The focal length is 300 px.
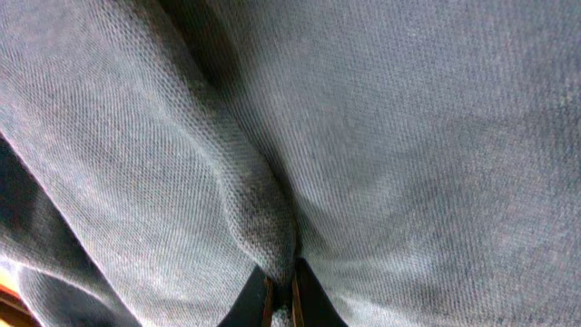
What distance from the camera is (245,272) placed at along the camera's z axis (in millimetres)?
96

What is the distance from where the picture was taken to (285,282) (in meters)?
0.079

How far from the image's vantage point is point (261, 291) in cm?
6.8

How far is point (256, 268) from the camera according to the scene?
8.1 cm
